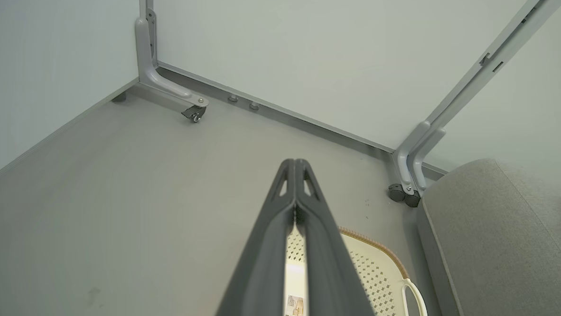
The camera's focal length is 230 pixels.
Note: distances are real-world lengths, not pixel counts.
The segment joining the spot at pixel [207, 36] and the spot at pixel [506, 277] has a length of 93 cm.
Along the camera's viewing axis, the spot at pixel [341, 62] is 70 cm out.
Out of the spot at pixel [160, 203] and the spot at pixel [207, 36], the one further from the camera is the spot at pixel [207, 36].
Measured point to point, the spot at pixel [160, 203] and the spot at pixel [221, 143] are 26 cm apart.
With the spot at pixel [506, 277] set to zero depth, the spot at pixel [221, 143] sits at 33 cm.
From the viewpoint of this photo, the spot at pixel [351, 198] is 75 cm away.
